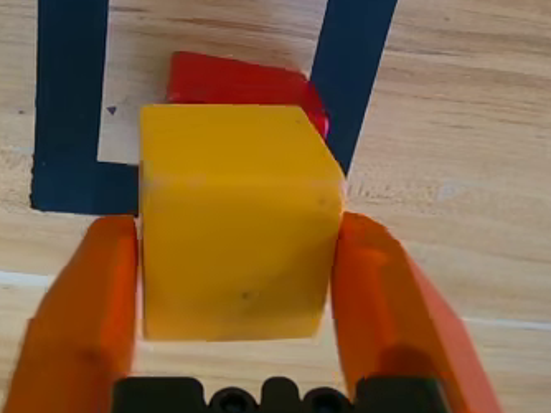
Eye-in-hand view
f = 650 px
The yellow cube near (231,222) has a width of 4.0 cm.
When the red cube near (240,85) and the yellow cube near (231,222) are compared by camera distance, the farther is the red cube.
